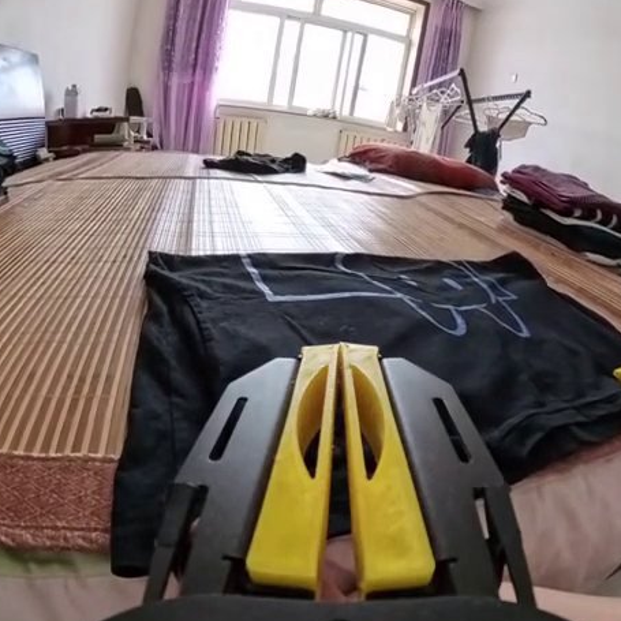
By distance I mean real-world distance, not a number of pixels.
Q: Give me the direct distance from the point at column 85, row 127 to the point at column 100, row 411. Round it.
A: 308 centimeters
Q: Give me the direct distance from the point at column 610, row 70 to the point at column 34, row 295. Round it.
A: 478 centimeters
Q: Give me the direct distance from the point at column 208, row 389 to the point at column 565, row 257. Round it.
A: 114 centimeters
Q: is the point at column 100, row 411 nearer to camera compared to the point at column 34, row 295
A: yes
